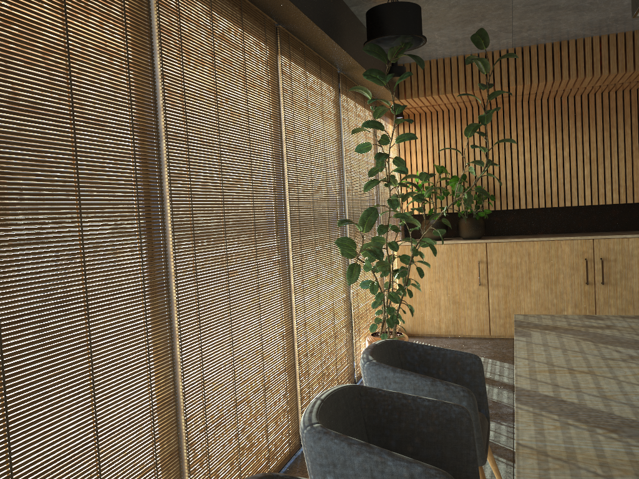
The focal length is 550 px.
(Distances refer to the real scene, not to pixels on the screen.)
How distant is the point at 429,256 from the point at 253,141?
4.37 meters

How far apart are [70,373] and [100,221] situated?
1.90 ft

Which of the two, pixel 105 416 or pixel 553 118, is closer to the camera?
pixel 105 416

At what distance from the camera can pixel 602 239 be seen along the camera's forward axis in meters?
6.63

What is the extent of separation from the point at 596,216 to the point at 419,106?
278 cm

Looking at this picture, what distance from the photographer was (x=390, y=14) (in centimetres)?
431

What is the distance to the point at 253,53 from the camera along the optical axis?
3.51 metres

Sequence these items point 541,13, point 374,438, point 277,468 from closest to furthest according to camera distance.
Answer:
point 374,438
point 277,468
point 541,13

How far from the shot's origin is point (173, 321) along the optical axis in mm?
2630

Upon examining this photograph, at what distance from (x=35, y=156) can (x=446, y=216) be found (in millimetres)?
6740

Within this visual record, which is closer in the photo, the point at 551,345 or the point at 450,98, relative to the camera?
the point at 551,345

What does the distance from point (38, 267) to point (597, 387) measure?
2.22 m

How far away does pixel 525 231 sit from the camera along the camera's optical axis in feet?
25.1

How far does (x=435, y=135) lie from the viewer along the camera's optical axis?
307 inches

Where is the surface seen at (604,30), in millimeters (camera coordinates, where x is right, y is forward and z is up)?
(3025, 5864, 2218)

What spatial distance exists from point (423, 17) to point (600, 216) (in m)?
3.93

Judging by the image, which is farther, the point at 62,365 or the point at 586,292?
the point at 586,292

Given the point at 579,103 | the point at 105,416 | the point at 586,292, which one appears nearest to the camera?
the point at 105,416

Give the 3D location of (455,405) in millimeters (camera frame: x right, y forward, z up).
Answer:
(608, 2467, -739)

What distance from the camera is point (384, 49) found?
14.9ft

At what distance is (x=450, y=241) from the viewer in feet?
23.6

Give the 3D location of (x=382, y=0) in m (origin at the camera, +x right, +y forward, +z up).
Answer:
(0.54, 4.69, 2.03)

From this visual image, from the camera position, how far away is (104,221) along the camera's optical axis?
2178 millimetres
